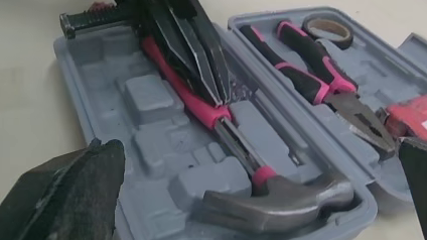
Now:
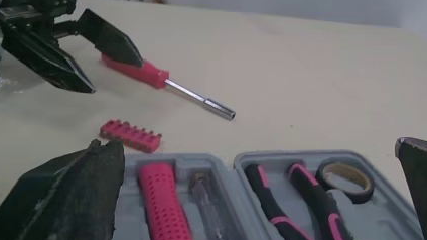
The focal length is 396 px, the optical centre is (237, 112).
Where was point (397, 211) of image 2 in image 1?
[375, 51]
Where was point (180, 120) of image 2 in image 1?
out of view
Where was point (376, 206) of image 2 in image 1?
[357, 50]
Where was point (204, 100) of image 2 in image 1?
out of view
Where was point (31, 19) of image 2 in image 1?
moved
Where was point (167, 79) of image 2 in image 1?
out of view
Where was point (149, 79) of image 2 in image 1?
out of view
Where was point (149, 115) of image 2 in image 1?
out of view
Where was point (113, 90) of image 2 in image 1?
out of view
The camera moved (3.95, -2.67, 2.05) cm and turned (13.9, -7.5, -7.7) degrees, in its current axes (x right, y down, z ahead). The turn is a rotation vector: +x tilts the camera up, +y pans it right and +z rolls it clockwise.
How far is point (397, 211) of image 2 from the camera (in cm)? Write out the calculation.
In image 1: (375, 51)
Lens distortion: small
Corrected for the turn = (375, 51) rotated by (-13.9, 7.5, 7.7) degrees = (437, 171)
Shift in x = 437 - 397 = 40 px
Pixels from centre = 437 - 237 = 200 px
Depth = (focal length · move right - pixels from centre · move ahead) / shift = (396 · 3.95 - 200 · 2.05) / 40 = (1564.2 - 410) / 40 = 1154.2 / 40 = 28.9 cm
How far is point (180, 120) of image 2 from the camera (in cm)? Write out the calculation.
In image 1: out of view, so can't triangulate
Depth ≈ 35.6 cm
